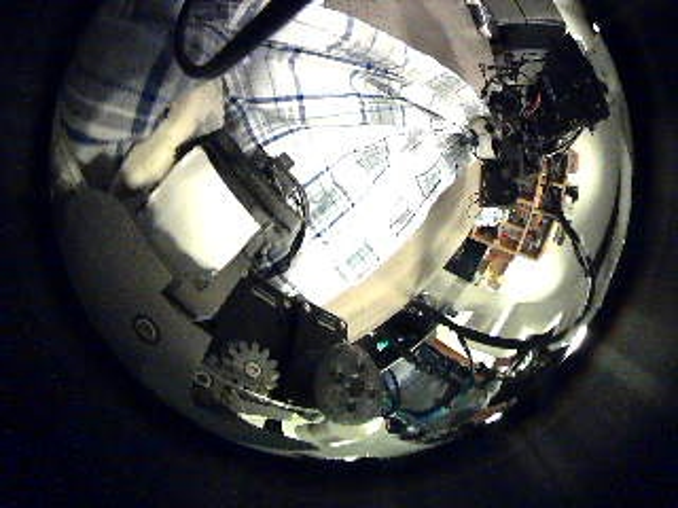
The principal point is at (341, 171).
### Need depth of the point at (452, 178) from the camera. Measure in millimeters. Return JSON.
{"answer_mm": 206}

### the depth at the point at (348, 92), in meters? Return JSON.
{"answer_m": 0.107}

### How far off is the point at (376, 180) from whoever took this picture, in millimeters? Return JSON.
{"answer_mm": 135}

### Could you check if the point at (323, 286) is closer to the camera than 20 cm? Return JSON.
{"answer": true}

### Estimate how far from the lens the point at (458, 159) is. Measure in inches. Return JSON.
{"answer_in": 8.3}

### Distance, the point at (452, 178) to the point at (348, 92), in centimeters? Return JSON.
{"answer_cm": 19.8}

